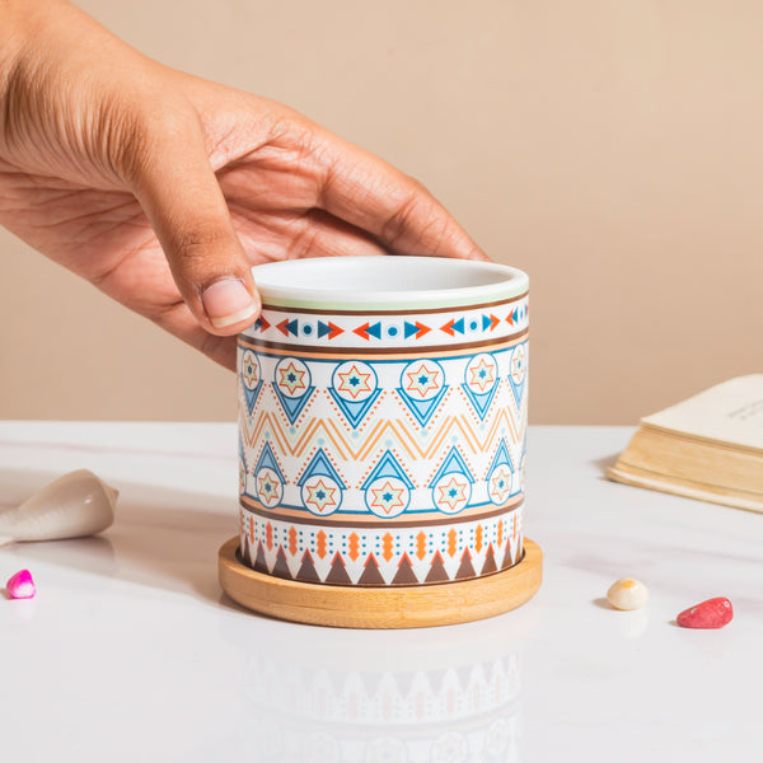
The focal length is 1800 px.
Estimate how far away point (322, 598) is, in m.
0.489
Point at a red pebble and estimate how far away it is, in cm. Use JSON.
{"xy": [707, 614], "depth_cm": 49.8}
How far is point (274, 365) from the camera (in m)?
0.489
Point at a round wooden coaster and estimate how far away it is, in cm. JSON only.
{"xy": [382, 599], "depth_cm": 48.8}
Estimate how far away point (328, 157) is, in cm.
63.4
